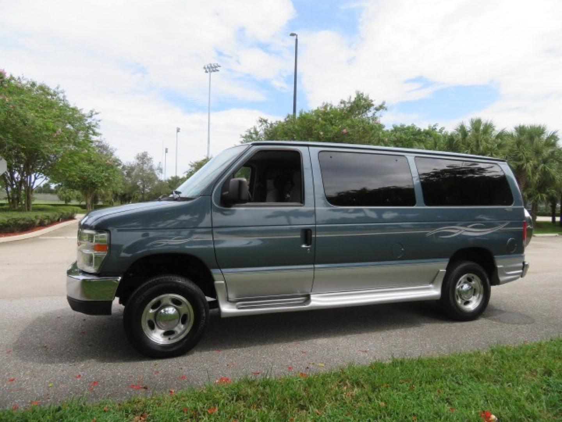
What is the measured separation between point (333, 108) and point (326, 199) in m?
15.3

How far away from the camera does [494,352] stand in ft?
12.9

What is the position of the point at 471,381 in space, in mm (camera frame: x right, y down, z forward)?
(1485, 1326, 3285)

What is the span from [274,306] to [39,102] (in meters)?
21.2

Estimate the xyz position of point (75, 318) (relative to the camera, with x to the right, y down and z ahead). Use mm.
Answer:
(-2563, 1344, 5262)

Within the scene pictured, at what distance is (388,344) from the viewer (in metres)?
4.51

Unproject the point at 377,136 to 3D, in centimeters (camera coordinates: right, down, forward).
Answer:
(432, -334, 1883)

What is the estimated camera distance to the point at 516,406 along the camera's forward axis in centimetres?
291

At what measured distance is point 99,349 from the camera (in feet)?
13.9

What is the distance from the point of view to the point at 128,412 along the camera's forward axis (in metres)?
2.86

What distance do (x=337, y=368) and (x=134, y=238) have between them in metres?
2.18

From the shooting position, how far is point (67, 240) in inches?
619

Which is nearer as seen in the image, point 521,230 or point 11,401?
point 11,401

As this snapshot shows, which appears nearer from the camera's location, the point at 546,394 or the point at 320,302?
the point at 546,394

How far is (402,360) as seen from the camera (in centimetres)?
374

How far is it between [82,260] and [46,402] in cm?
129

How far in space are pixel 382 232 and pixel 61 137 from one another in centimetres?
1895

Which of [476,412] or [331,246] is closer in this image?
[476,412]

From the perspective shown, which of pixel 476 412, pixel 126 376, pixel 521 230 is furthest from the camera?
pixel 521 230

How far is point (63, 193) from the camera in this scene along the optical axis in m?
59.8

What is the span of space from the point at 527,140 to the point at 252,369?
2715 cm

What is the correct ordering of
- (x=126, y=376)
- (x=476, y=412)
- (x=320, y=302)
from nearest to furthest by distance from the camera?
(x=476, y=412), (x=126, y=376), (x=320, y=302)

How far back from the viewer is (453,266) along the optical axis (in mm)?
5340
